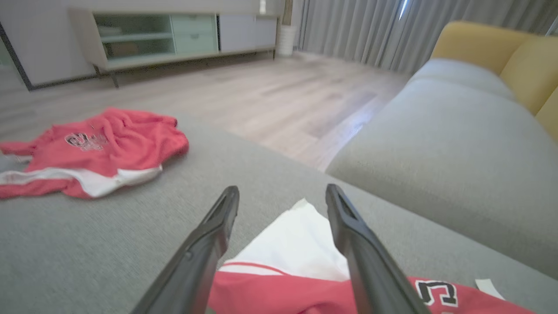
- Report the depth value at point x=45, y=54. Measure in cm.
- The depth is 136.7 cm.
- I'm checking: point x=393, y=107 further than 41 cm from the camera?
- Yes
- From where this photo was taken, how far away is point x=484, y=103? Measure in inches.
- 32.0 in or so.
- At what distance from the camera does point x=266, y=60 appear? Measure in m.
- It's about 2.711 m away.
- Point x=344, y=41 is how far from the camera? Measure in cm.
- That's 313.3 cm.
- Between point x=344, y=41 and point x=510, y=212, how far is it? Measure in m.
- Approximately 3.490 m.
